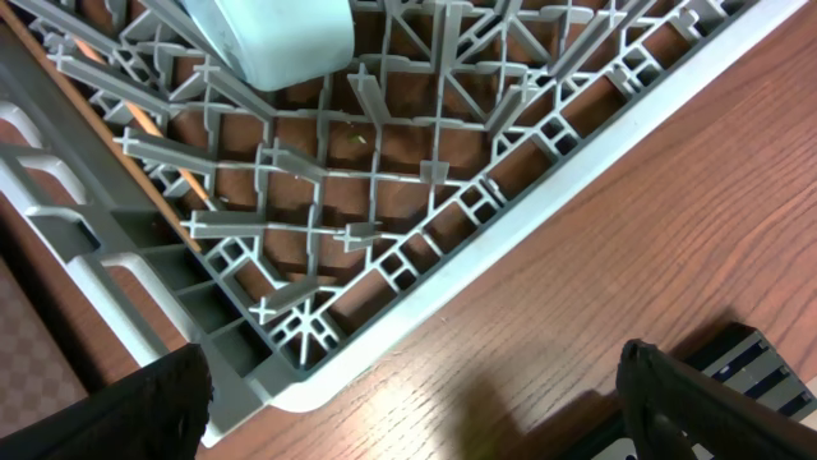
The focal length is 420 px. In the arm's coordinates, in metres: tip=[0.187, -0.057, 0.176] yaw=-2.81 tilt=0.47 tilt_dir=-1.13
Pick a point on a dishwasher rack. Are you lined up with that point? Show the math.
Dishwasher rack: pixel (421, 256)
Going straight down, the gripper lands at: (420, 294)
Gap right in the picture ≈ 0.001 m
Gap up in the picture ≈ 0.023 m
Picture right, in the arm's axes = (cos(yaw), sin(yaw)) = (cos(-2.81), sin(-2.81)) = (-0.946, -0.326)
Picture up, in the arm's axes = (-sin(yaw), cos(yaw)) = (0.326, -0.946)
Move = gap right · picture right + gap up · picture up = 0.001 · (-0.946, -0.326) + 0.023 · (0.326, -0.946) = (0.007, -0.022) m
Target = tip + move = (0.187, -0.057) + (0.007, -0.022) = (0.194, -0.079) m
Distance to move = √(0.007² + (-0.022)²) = 0.023 m
Lined up (within 0.02 m)? 0.023 ≥ 0.02, so no
